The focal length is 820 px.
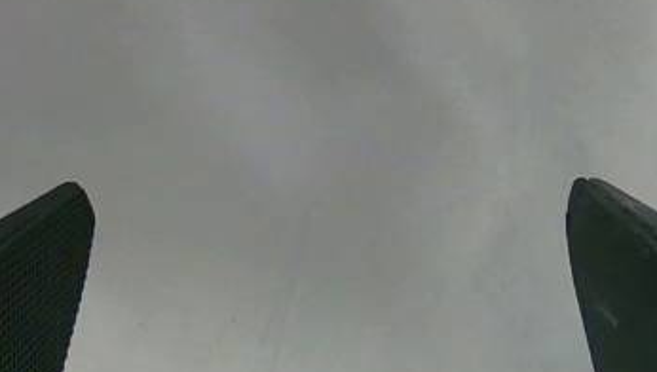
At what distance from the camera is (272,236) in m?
0.213

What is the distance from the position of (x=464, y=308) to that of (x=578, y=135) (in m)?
0.056

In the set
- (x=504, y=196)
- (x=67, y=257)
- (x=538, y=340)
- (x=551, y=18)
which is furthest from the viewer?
(x=538, y=340)

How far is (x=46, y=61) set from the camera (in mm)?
194

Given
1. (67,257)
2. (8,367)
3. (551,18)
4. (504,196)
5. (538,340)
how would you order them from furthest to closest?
(538,340) > (504,196) > (551,18) > (67,257) > (8,367)

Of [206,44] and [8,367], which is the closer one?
[8,367]

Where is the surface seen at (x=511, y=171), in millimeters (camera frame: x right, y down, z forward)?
(42, -4, 195)

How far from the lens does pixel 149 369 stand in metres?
0.241

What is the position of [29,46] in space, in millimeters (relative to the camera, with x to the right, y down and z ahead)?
(-71, -33, 193)

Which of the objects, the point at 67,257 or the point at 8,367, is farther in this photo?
the point at 67,257

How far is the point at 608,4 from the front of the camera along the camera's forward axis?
172mm

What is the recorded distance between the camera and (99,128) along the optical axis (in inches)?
7.97

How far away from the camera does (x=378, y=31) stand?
18.1 cm

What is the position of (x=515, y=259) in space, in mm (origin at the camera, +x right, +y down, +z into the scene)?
(45, 18, 208)

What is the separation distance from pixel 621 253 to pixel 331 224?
96 mm

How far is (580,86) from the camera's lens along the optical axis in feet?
0.599

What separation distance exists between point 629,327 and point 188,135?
0.378 ft

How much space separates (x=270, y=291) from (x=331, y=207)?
3.2 centimetres

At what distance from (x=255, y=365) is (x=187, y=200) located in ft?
0.180

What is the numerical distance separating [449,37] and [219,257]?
8.4 centimetres

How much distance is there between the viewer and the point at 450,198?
20.1 cm

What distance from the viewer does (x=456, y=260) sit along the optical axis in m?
0.210
